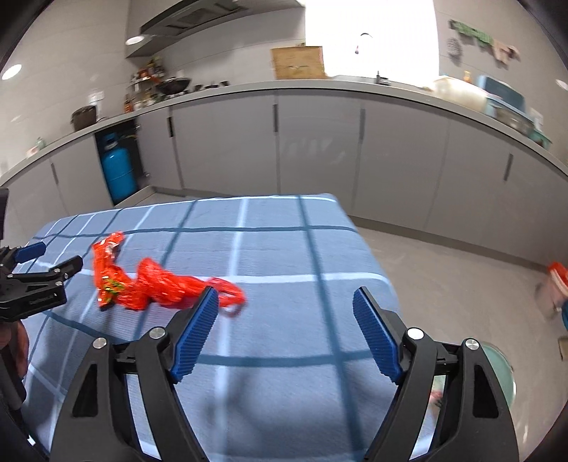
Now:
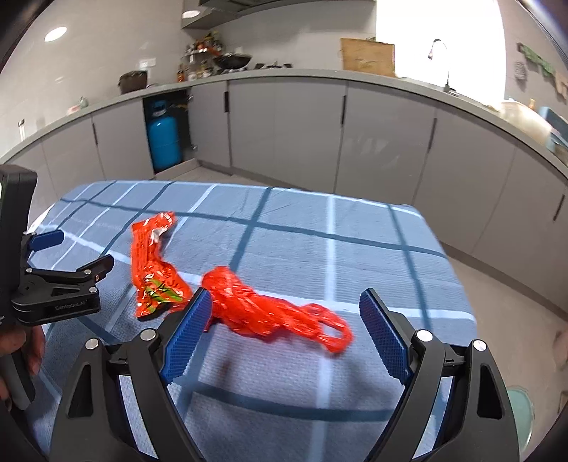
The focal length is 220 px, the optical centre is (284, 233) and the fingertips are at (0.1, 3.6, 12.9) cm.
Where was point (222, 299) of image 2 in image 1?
[148, 280]
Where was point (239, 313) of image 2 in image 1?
[159, 288]
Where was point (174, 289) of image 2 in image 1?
[122, 283]
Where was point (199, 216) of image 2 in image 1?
[141, 231]
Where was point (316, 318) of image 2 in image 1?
[216, 287]
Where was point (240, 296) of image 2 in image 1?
[159, 276]
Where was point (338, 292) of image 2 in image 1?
[239, 269]
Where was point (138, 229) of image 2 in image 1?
[98, 248]
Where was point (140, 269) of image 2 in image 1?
[100, 275]
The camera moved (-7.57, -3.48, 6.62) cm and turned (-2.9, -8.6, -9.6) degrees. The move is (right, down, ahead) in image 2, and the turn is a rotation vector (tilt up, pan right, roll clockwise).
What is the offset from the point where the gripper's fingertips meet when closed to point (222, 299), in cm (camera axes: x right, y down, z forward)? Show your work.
Match in image 1: (148, 280)
Lens distortion: large, but it has little effect on this depth
Without the rotation = (148, 280) rotated by (2.9, 8.6, 9.6) degrees = (186, 247)
Disparity in y = 247 - 299 = -52 px
Pixels from centre = 247 - 233 = 14 px
Depth = (focal length · move down - pixels from centre · move ahead) / disparity = (220 · (-3.48) - 14 · 6.62) / (-52) = (-765.6 - 92.68) / (-52) = -858.28 / (-52) = 16.5 cm
Right of the camera ≈ -5.0 cm
Down from the camera ≈ 5.2 cm
From the fingertips = (right, down, depth) - fingertips = (-5.0, 5.2, 16.5) - (0.1, 3.6, 12.9) = (-5.1, 1.6, 3.6) cm
Is that point where the fingertips would close? no
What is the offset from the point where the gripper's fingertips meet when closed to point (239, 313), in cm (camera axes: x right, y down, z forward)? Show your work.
Match in image 1: (159, 288)
Lens distortion: large, but it has little effect on this depth
Without the rotation = (159, 288) rotated by (2.9, 8.6, 9.6) degrees = (195, 256)
Disparity in y = 256 - 313 = -57 px
Pixels from centre = 256 - 233 = 23 px
Depth = (focal length · move down - pixels from centre · move ahead) / disparity = (220 · (-3.48) - 23 · 6.62) / (-57) = (-765.6 - 152.26) / (-57) = -917.86 / (-57) = 16.1 cm
Right of the camera ≈ -3.5 cm
Down from the camera ≈ 6.2 cm
From the fingertips = (right, down, depth) - fingertips = (-3.5, 6.2, 16.1) - (0.1, 3.6, 12.9) = (-3.6, 2.6, 3.2) cm
Is that point where the fingertips would close? no
